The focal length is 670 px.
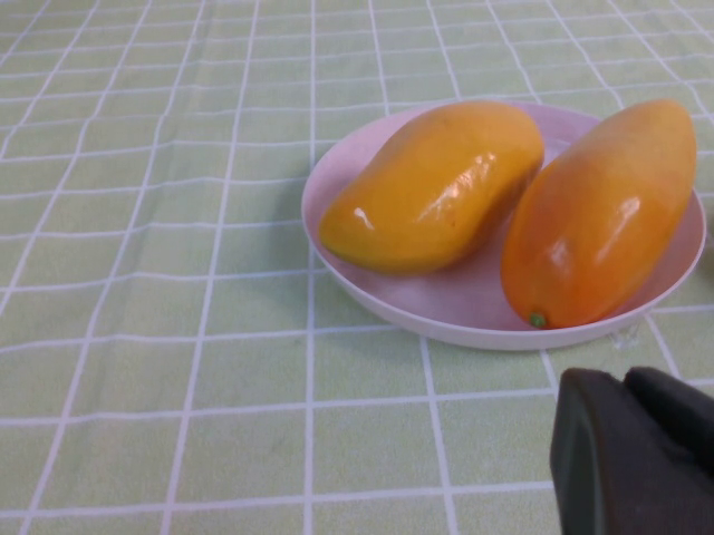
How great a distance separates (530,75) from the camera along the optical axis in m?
0.443

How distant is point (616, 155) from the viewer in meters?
0.262

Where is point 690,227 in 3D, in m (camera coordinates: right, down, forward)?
(0.144, -0.021, 0.290)

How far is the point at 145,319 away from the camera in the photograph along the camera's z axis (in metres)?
0.296

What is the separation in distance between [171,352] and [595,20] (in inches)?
15.72

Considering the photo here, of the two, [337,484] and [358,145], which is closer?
[337,484]

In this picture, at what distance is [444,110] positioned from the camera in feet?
0.994

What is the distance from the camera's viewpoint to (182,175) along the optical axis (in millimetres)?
379

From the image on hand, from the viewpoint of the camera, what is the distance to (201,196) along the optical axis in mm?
362

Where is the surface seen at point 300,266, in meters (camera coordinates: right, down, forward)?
(-0.025, -0.005, 0.316)

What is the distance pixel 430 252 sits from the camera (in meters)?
0.275

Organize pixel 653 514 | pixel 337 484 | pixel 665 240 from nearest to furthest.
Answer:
pixel 653 514, pixel 337 484, pixel 665 240

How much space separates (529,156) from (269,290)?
131 mm

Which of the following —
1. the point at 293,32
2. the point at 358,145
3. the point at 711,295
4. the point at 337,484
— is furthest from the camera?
the point at 293,32

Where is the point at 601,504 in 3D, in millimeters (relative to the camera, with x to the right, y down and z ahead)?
(27, 25, 74)

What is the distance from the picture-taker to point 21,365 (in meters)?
0.281

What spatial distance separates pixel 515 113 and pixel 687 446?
0.247 m

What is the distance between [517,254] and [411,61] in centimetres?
25.3

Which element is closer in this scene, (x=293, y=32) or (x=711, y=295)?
(x=711, y=295)

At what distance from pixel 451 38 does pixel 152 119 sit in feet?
0.725

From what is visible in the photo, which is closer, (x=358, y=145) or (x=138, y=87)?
(x=358, y=145)

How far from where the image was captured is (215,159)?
15.30 inches

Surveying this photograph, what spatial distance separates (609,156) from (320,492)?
16.5 cm
